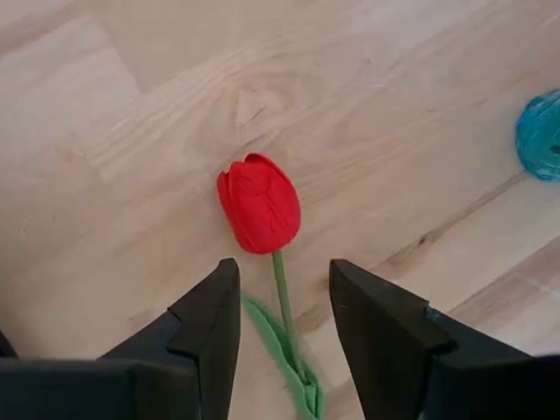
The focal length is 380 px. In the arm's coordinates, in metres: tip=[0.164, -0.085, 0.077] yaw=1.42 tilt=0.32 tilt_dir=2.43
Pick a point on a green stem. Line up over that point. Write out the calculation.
Green stem: pixel (280, 274)
Going straight down, the gripper lands at: (242, 241)
Gap right in the picture ≈ 0.023 m
Gap up in the picture ≈ -0.021 m
Picture right, in the arm's axes = (cos(yaw), sin(yaw)) = (cos(1.42), sin(1.42)) = (0.150, 0.989)
Picture up, in the arm's axes = (-sin(yaw), cos(yaw)) = (-0.989, 0.150)
Move = gap right × picture right + gap up × picture up = 0.023 × (0.150, 0.989) + (-0.021) × (-0.989, 0.150) = (0.024, 0.020) m
Goal = tip + move = (0.164, -0.085) + (0.024, 0.020) = (0.188, -0.065) m
Length of the move = √(0.024² + 0.020²) = 0.031 m
Lined up before the move (within 0.02 m)? 0.031 ≥ 0.02, so no
